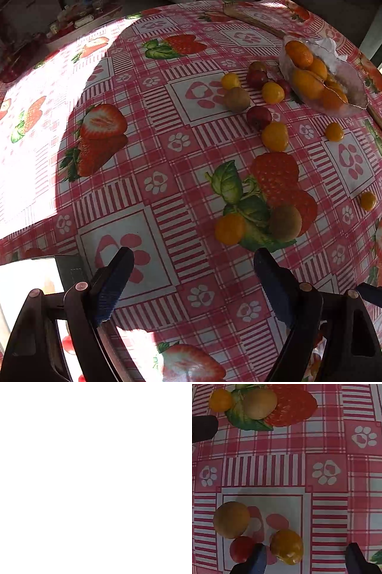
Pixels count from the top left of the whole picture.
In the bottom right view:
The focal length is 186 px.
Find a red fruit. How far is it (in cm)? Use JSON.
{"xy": [241, 549], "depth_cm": 11.8}
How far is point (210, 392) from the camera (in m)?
0.15
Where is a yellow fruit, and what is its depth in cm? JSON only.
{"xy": [286, 546], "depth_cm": 11.2}
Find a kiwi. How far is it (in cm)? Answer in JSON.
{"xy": [231, 520], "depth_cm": 11.3}
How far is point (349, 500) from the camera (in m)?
0.13
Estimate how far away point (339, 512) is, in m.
0.13
